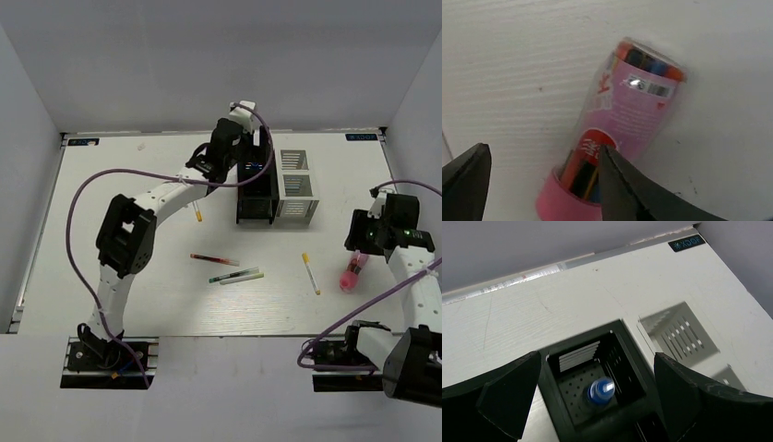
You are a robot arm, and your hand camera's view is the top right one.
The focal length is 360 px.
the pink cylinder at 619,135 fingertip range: 6 cm
